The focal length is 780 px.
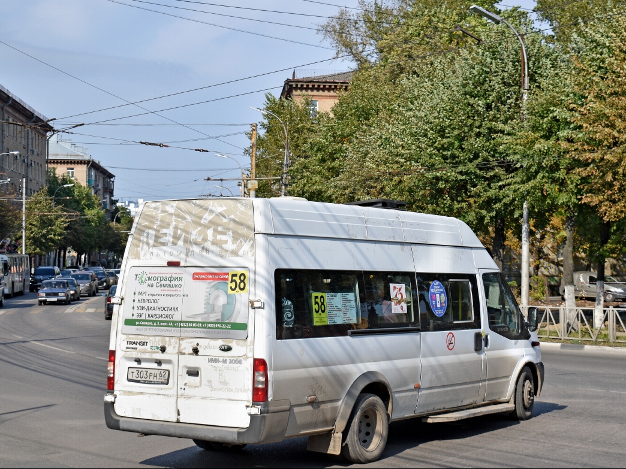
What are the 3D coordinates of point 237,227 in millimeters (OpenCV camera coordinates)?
(-704, -61, 7195)

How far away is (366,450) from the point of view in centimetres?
754

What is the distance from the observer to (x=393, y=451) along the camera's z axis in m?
8.14

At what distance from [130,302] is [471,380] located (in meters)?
4.05

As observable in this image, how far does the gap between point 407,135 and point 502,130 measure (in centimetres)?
393

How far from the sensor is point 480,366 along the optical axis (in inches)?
361

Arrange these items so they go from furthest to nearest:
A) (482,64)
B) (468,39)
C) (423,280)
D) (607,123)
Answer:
(468,39) > (482,64) > (607,123) > (423,280)

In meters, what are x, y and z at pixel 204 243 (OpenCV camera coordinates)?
(-1.03, 0.09, 7.35)

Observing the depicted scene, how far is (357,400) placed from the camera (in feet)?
24.7

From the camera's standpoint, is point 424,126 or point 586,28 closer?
point 586,28

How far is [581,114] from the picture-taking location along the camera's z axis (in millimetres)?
21896

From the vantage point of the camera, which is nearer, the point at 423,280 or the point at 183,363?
the point at 183,363

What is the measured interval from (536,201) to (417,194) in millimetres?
4894

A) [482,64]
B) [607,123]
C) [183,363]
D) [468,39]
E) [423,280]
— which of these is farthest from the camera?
[468,39]

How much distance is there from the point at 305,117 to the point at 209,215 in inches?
1704

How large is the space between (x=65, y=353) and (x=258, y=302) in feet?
43.2

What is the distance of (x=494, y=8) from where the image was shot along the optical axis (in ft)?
157

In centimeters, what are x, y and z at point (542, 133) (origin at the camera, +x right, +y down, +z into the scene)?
(695, -305, 2349)

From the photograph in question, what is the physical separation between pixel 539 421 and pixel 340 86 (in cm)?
5912

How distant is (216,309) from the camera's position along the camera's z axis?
707 centimetres

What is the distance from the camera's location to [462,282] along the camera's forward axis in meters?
9.28

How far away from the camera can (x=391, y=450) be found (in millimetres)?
8196

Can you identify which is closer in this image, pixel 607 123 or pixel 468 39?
pixel 607 123
